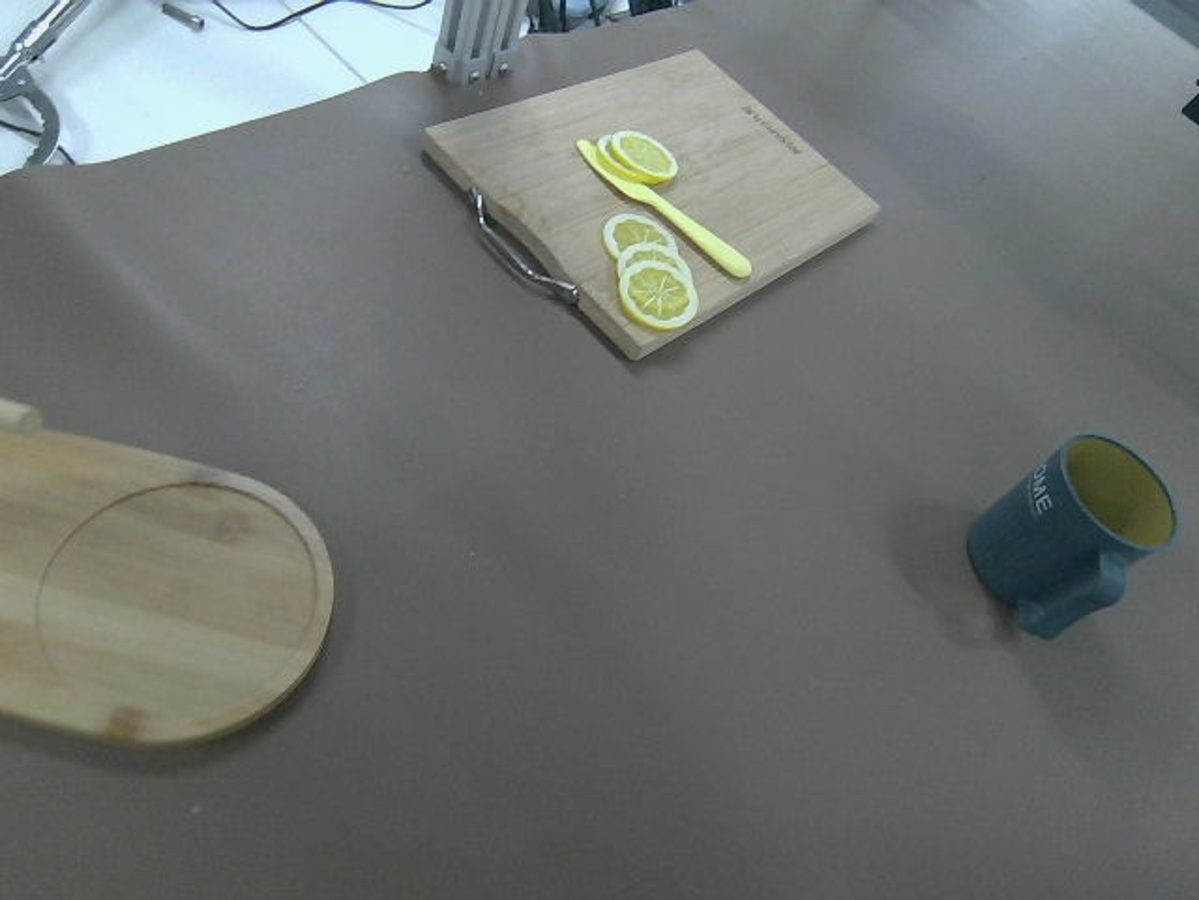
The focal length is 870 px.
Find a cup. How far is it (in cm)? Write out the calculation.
Location: (1055, 544)
Edges: (1001, 599), (1151, 469)
Span in the image = √((1151 - 1001)² + (599 - 469)²) = 198 px
True span ≈ 12.1 cm
Distance from the camera = focal length · true span / span in the image = 870 · 12.1 / 198 = 53.2 cm
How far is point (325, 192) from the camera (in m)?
0.597
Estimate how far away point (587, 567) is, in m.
0.494
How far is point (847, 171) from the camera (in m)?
0.821
